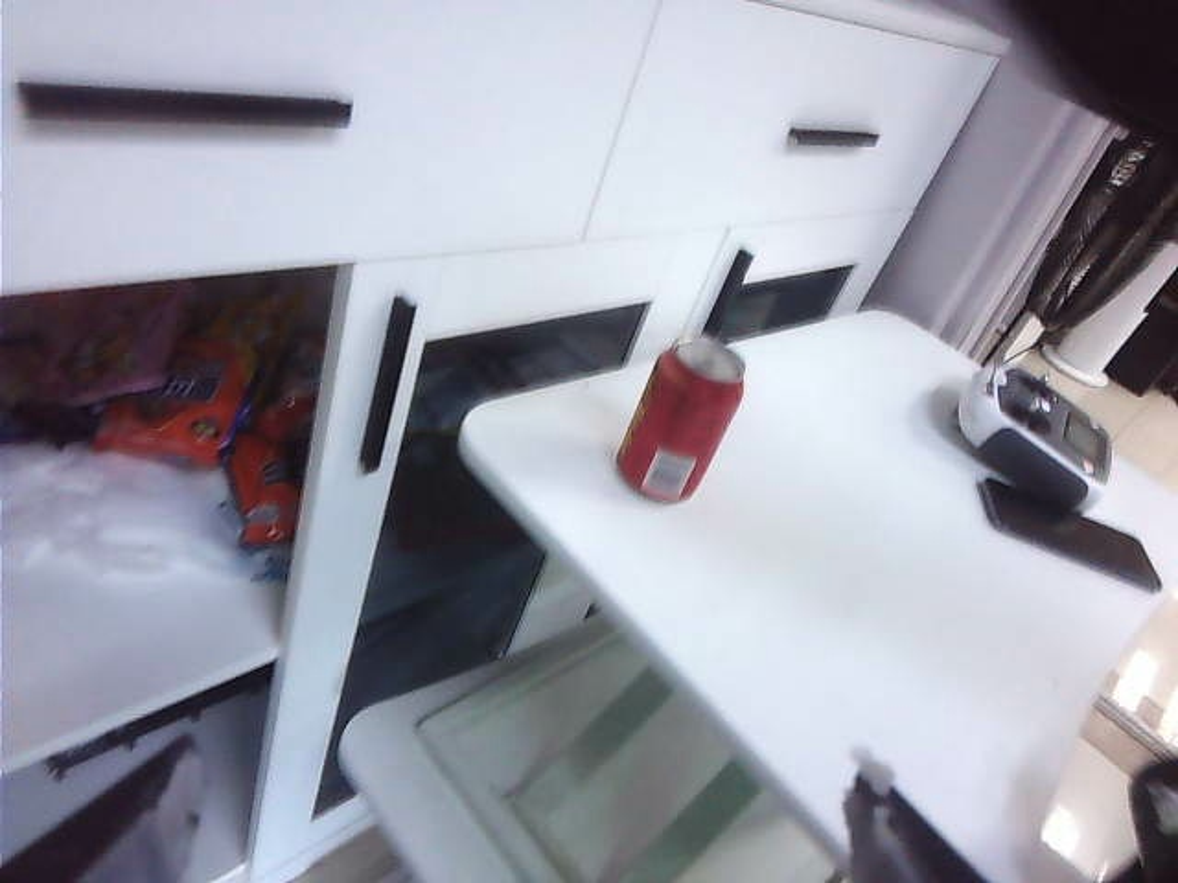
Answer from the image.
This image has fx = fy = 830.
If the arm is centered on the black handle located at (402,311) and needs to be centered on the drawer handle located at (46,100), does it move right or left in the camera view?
Left
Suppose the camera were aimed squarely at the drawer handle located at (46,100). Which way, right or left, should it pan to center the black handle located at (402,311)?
Right
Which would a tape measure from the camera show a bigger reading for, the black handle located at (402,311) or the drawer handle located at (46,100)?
The black handle
